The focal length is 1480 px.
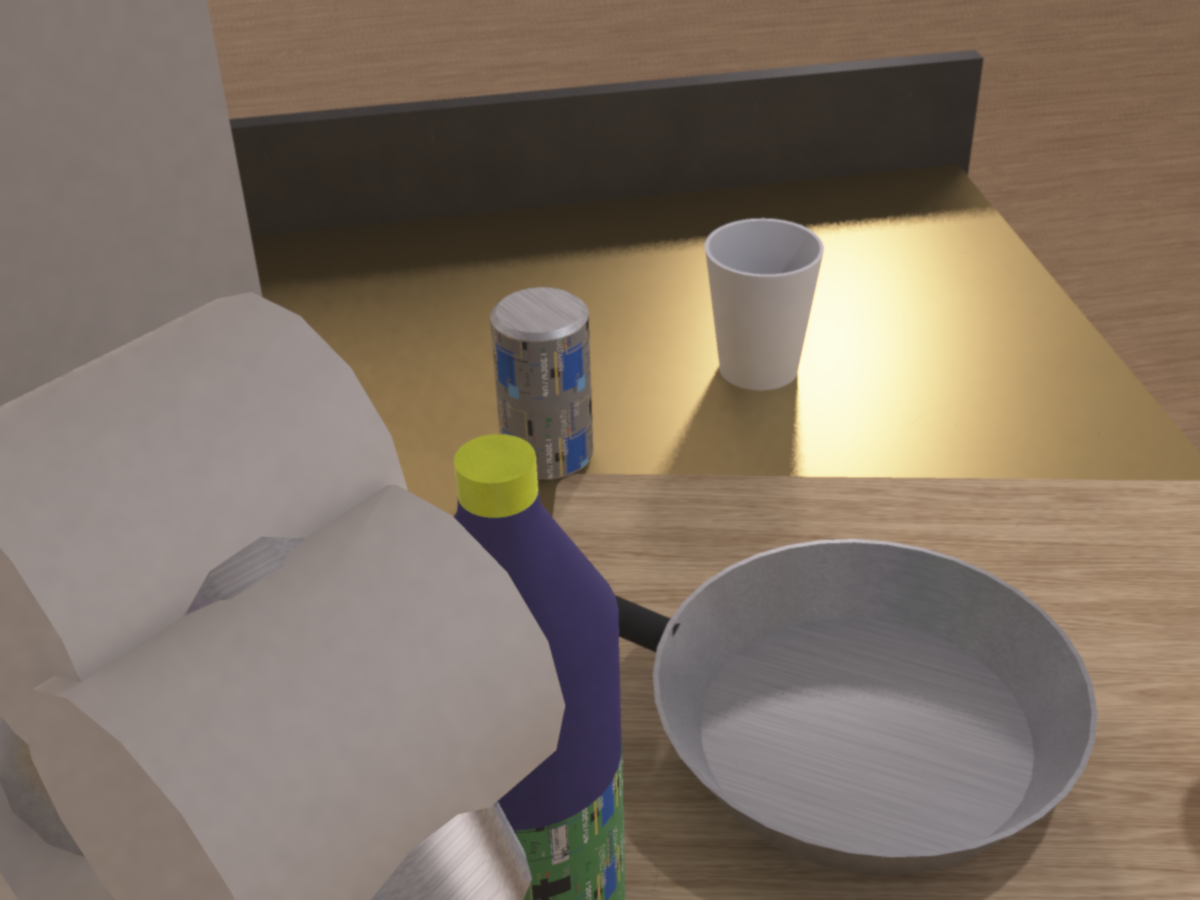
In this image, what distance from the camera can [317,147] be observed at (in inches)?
51.35

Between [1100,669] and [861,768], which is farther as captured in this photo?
[1100,669]

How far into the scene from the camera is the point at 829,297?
1232 millimetres

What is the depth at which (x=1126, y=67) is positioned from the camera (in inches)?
146.41

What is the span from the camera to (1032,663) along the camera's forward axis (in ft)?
2.799

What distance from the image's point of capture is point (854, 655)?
0.889 m

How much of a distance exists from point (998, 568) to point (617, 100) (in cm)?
59.0

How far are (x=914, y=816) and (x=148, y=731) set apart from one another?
530 millimetres

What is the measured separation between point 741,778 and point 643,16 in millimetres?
3552

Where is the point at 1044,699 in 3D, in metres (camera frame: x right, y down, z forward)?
(0.251, 0.141, 0.836)

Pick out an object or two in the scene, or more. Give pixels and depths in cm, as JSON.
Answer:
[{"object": "can", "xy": [545, 377], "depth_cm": 98.5}]

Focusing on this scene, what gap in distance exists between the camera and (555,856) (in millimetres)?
616

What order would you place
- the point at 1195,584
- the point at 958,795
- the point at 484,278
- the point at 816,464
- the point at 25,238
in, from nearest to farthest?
the point at 25,238 < the point at 958,795 < the point at 1195,584 < the point at 816,464 < the point at 484,278

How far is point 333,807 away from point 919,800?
501mm

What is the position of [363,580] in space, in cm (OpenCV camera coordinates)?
(-6.4, 3.5, 39.9)

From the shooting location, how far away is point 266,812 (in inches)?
14.19

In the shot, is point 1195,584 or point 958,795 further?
point 1195,584

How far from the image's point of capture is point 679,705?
0.831m
